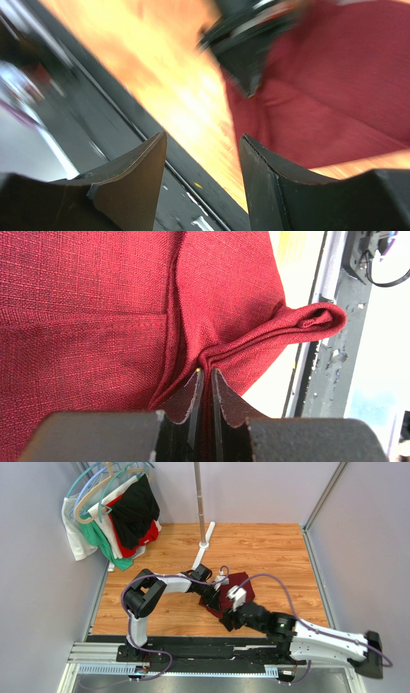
Tell the distance of the fingers tips to the napkin at (337, 96). No need to be exact. Reply in plain English.
Straight-line range from the fingertips to the napkin at (337, 96): 20 centimeters.
